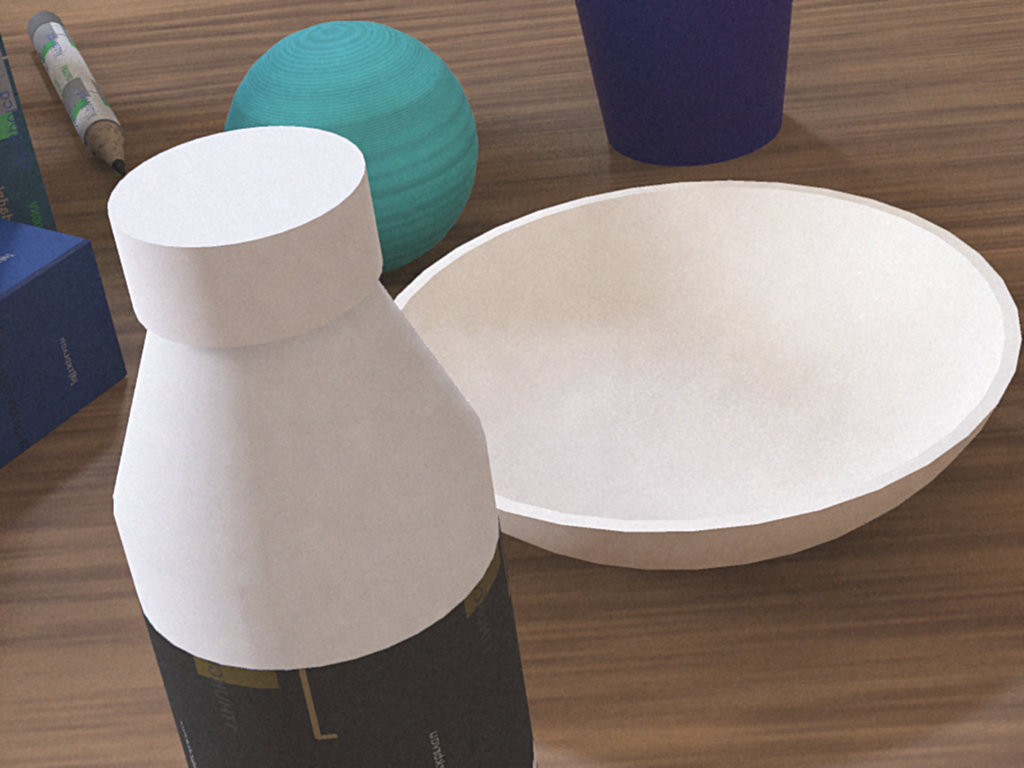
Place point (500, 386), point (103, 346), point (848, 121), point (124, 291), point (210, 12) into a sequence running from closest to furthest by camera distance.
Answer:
point (500, 386) < point (103, 346) < point (124, 291) < point (848, 121) < point (210, 12)

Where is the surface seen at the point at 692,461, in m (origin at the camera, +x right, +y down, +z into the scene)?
(0.037, 0.016, 0.376)

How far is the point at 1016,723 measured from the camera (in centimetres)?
30.9

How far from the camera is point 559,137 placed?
1.705 feet

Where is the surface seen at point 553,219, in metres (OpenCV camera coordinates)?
(0.009, -0.037, 0.414)

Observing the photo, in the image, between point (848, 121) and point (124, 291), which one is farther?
point (848, 121)

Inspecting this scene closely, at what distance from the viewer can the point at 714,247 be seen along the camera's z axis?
16.37 inches

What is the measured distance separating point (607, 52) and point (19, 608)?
21.4cm

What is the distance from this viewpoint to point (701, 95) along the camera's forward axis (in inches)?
18.93

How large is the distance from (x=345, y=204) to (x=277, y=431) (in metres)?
0.027

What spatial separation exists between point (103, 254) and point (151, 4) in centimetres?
18.6

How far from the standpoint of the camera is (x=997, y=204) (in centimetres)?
45.8

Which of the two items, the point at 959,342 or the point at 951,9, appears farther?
the point at 951,9

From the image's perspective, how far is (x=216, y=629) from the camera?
22.2cm

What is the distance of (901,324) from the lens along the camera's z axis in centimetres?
38.8

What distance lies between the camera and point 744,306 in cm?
41.1

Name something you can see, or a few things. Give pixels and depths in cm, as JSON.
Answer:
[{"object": "bowl", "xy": [715, 366], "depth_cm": 40.4}]
